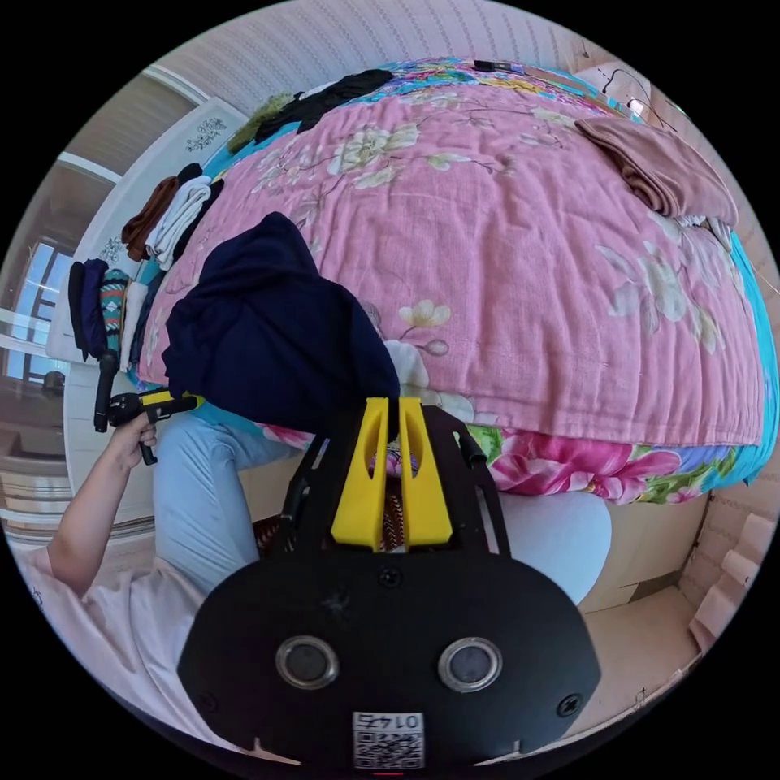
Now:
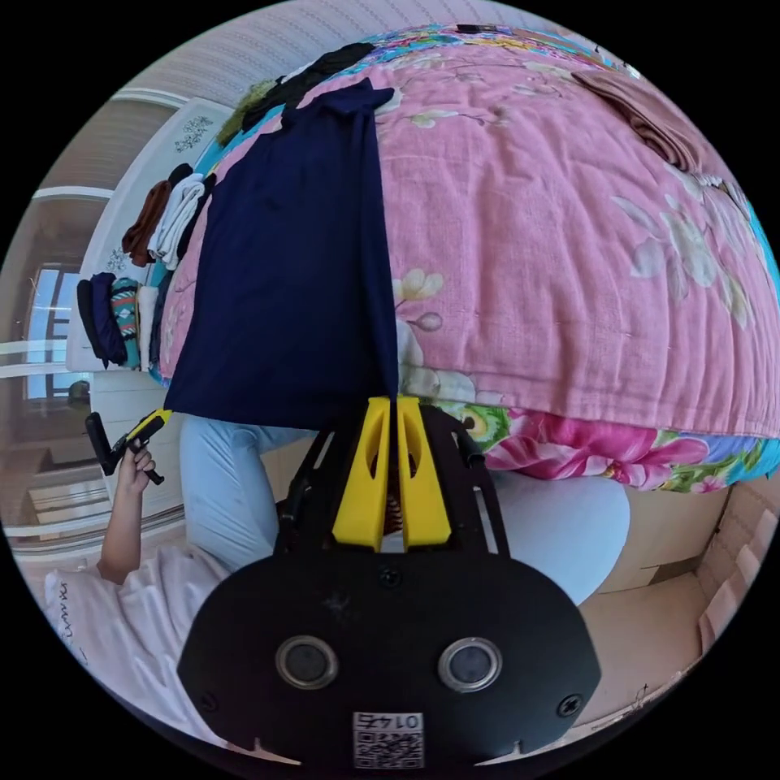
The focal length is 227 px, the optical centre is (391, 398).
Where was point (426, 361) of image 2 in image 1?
[431, 383]
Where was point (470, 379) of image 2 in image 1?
[470, 401]
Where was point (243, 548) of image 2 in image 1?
[218, 566]
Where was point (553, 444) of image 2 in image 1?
[542, 459]
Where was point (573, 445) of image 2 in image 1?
[559, 460]
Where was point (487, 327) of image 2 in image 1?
[487, 355]
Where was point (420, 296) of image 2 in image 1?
[429, 324]
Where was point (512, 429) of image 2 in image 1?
[504, 448]
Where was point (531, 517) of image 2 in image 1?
[523, 529]
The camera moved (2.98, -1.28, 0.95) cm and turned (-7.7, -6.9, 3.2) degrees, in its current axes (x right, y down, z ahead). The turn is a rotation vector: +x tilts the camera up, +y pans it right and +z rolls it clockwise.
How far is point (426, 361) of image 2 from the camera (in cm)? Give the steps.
Same point in image 1: (431, 383)
Lens distortion: small
Without the rotation = (431, 383) rotated by (7.7, 6.9, -3.2) degrees = (459, 348)
Parallax in x = 459 - 426 = 33 px
Pixels from centre = 459 - 391 = 68 px
Depth = (focal length × move right - pixels from centre × move ahead) / parallax = (227 × 2.98 - 68 × 0.95) / 33 = (676.46 - 64.6) / 33 = 611.86 / 33 = 18.5 cm
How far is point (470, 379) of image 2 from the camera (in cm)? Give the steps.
Same point in image 1: (470, 401)
Lens distortion: small
Without the rotation = (470, 401) rotated by (7.7, 6.9, -3.2) degrees = (502, 364)
Parallax in x = 502 - 470 = 32 px
Pixels from centre = 502 - 391 = 111 px
Depth = (focal length × move right - pixels from centre × move ahead) / parallax = (227 × 2.98 - 111 × 0.95) / 32 = (676.46 - 105.45) / 32 = 571.01 / 32 = 17.8 cm
